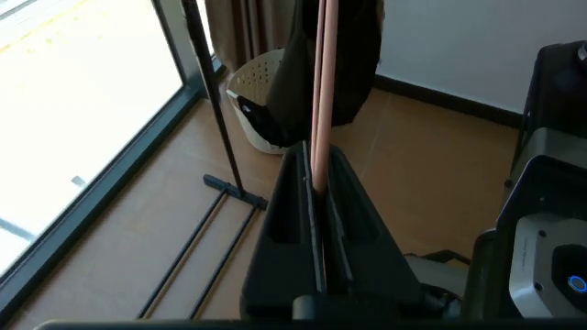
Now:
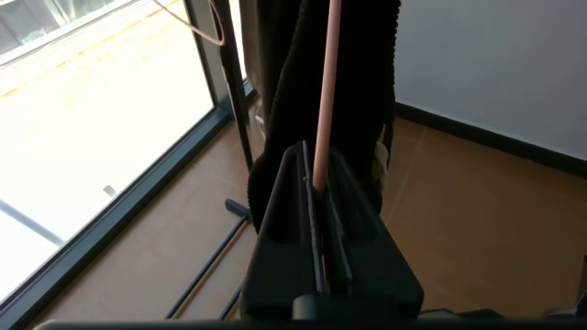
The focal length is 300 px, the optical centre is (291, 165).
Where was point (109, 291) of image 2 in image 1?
[95, 272]
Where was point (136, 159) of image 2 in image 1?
[107, 142]
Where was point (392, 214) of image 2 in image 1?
[363, 175]
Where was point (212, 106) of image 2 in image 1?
[181, 85]
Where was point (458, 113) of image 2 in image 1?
[419, 78]
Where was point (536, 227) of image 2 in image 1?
[489, 179]
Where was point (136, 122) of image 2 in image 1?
[103, 104]
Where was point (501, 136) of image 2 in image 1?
[459, 98]
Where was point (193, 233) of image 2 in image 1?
[173, 210]
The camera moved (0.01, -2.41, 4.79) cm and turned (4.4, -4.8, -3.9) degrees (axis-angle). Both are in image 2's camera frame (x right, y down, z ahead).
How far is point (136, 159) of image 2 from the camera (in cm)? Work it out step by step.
Match in image 1: (107, 142)
Lens distortion: small
Without the rotation = (107, 142) rotated by (-4.4, 4.8, 3.9) degrees = (142, 155)
Disparity in x = 142 - 136 = 6 px, too small to triangulate
Depth ≈ 140.0 cm
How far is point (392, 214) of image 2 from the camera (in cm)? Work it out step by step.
Match in image 1: (363, 175)
Lens distortion: small
Without the rotation = (363, 175) rotated by (-4.4, 4.8, 3.9) degrees = (389, 205)
Disparity in y = 205 - 214 = -9 px, too small to triangulate
Depth ≈ 124.7 cm
